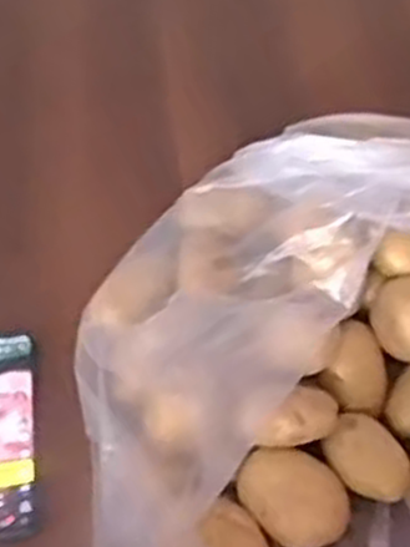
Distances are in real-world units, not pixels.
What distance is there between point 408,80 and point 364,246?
0.312 metres

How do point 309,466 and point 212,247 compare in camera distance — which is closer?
point 309,466

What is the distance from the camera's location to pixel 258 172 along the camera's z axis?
76.8cm

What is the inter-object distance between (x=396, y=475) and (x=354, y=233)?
168 millimetres

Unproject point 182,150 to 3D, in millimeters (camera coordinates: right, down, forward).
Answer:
(-20, -110, 889)

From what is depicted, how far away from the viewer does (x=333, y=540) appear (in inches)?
25.52

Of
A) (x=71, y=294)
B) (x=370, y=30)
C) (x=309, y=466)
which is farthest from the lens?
(x=370, y=30)

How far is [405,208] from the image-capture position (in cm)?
68.5

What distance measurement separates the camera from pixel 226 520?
0.634m

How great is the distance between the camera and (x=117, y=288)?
0.748 m

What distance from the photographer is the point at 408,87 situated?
3.019ft

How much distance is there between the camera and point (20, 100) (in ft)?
2.916

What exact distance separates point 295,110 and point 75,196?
0.734 ft

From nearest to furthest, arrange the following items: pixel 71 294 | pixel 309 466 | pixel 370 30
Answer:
1. pixel 309 466
2. pixel 71 294
3. pixel 370 30

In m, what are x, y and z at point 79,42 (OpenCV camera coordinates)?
(-0.120, -0.219, 0.946)

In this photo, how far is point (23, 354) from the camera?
2.475 feet

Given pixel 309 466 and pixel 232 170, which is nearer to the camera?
pixel 309 466

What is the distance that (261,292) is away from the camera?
0.726 meters

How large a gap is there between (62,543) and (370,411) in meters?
0.234

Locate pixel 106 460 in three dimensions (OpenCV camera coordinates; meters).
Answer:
(-0.064, 0.122, 0.638)

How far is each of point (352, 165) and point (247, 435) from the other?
0.700ft

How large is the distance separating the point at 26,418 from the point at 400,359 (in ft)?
0.902
